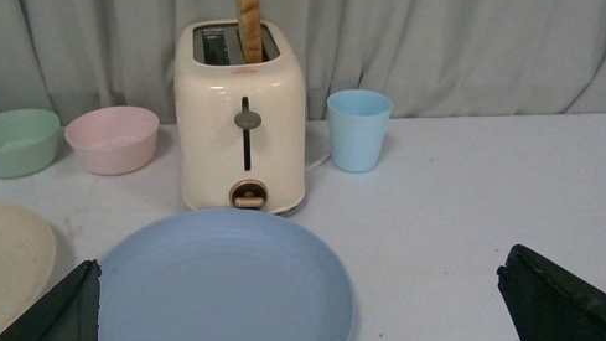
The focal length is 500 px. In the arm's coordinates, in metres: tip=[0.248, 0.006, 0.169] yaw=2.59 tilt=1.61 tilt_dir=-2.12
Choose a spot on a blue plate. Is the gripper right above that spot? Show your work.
Blue plate: at (228, 313)
Going straight down, the gripper lands: below the picture
Gap right in the picture: about -0.027 m
Gap up in the picture: about 0.230 m
Picture right, in the arm's axes = (cos(yaw), sin(yaw)) = (cos(2.59), sin(2.59)) = (-0.852, 0.524)
Picture up, in the arm's axes = (-sin(yaw), cos(yaw)) = (-0.524, -0.852)
Move = gap right * picture right + gap up * picture up = -0.027 * (-0.852, 0.524) + 0.230 * (-0.524, -0.852) = (-0.098, -0.210) m
New position = tip + move = (0.248, 0.006) + (-0.098, -0.210) = (0.150, -0.204) m
Length of the move = sqrt((-0.098)^2 + (-0.210)^2) = 0.232 m
Lined up (within 0.02 m)? 0.232 >= 0.02, so no
